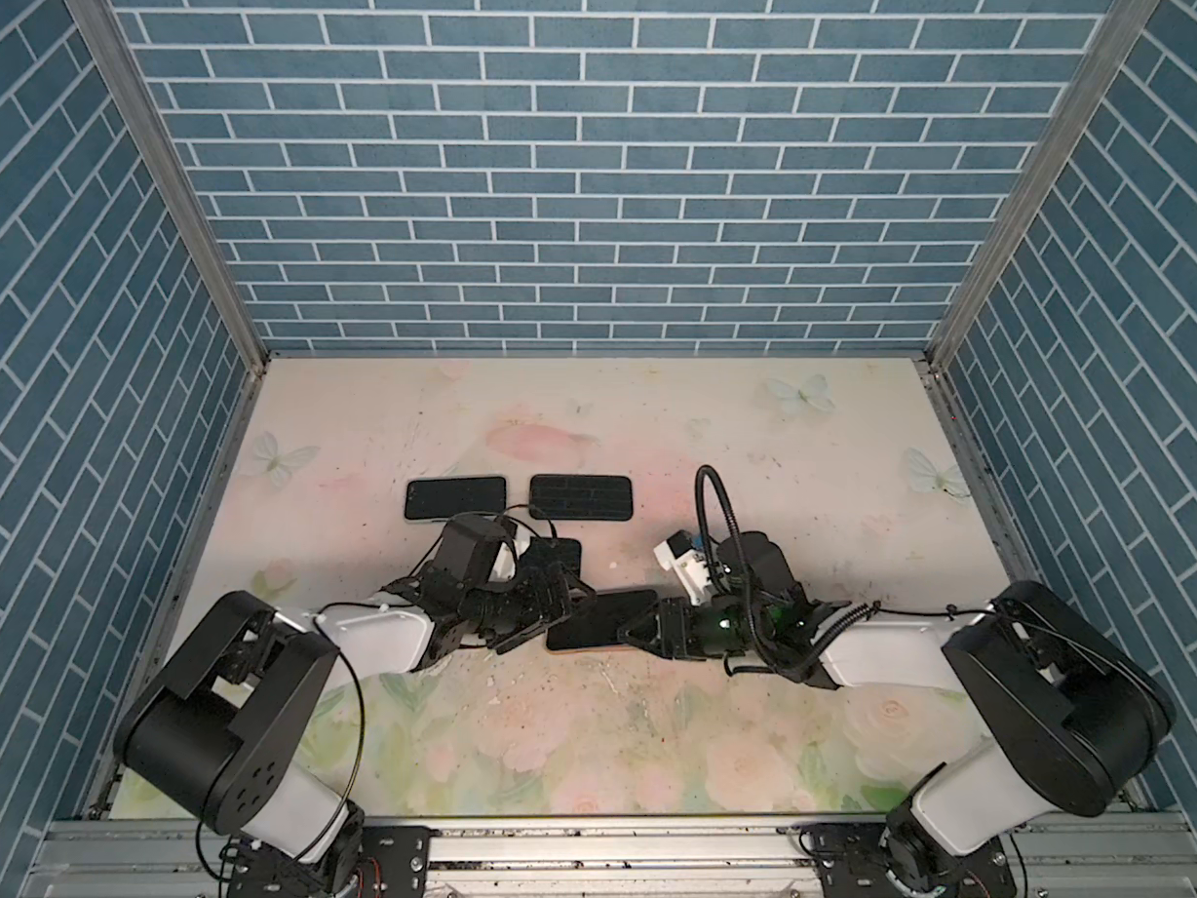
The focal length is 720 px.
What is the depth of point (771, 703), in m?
0.864
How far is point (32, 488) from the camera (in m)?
0.752
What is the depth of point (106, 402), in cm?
86.9
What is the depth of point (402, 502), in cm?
104.3
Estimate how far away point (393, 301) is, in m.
1.196
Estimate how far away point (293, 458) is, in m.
1.099
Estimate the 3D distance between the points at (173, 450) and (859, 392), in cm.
107.3
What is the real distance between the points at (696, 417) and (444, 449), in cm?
40.3
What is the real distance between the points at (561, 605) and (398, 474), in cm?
39.9
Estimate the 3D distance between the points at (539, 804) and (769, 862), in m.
0.253
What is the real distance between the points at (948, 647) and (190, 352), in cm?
103.9
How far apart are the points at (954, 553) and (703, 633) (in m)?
0.453
